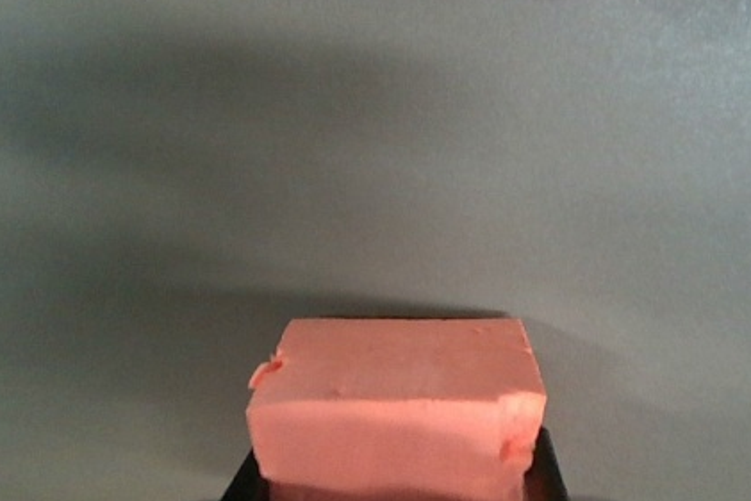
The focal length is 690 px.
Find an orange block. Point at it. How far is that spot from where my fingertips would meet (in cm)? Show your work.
Where the fingertips would meet: pixel (404, 457), depth ≈ 16.4 cm
Orange block: pixel (396, 427), depth ≈ 13.3 cm
Forward = object depth - fingertip depth = 13.3 - 16.4 = -3.1 cm
Right of the fingertips ≈ 0.1 cm
Down from the fingertips ≈ -1.7 cm
Straight-line distance = √(forward² + right² + down²) = √((-3.1)² + 0.1² + (-1.7)²) = 3.5 cm
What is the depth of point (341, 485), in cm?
13.5
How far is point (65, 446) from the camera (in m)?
0.217
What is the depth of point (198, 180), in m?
0.195
